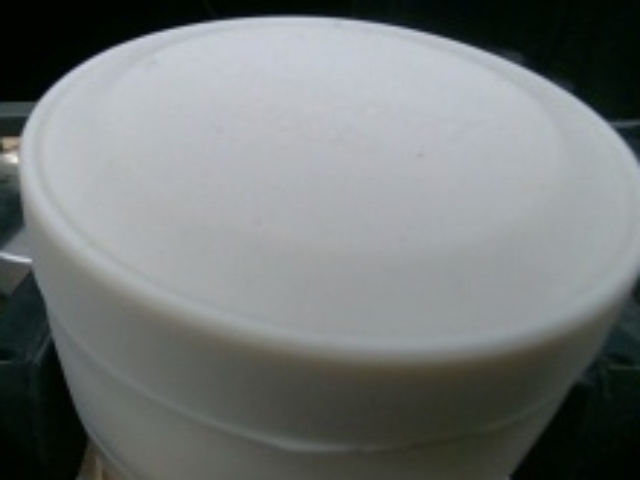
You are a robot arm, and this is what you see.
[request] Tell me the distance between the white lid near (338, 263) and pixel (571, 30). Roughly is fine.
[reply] That's roughly 209 cm.
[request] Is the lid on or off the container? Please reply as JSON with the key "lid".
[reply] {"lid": "on"}
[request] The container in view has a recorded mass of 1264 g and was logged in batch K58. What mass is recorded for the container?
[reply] The container's recorded mass is 1264 g.
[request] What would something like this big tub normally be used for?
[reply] It is normally used for storing things inside and keeping them covered.
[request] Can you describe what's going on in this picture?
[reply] A round, white container with a smooth lid fills most of the view, seen close up and from slightly above. The surroundings are dark, with black shapes around it.
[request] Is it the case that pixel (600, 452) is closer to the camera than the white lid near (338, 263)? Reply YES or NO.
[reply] NO
